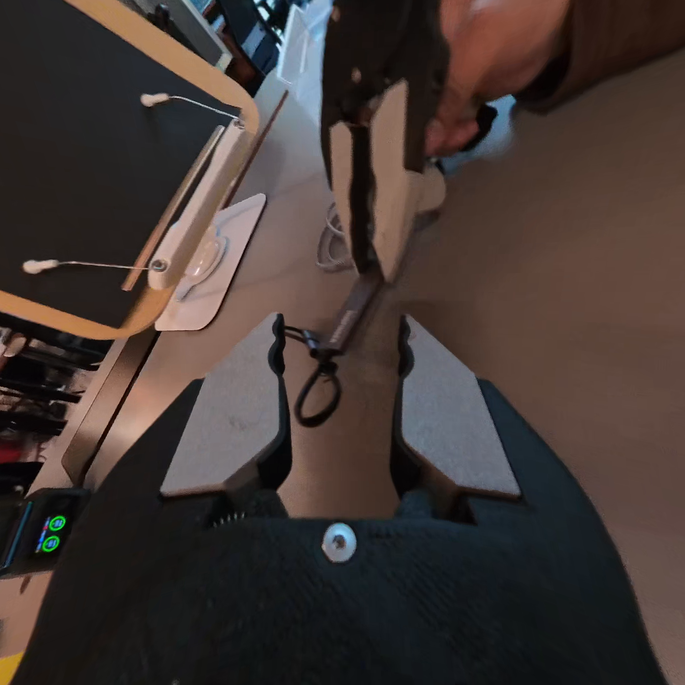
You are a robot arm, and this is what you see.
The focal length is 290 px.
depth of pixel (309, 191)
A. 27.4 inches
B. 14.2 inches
B. 14.2 inches

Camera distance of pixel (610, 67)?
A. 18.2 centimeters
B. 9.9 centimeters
A. 18.2 centimeters

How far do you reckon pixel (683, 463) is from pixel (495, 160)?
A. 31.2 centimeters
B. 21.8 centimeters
B. 21.8 centimeters

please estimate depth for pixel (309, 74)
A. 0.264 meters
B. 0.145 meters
A. 0.264 meters

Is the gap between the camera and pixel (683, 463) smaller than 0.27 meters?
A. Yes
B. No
A. Yes

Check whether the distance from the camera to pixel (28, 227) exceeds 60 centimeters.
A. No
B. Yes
A. No

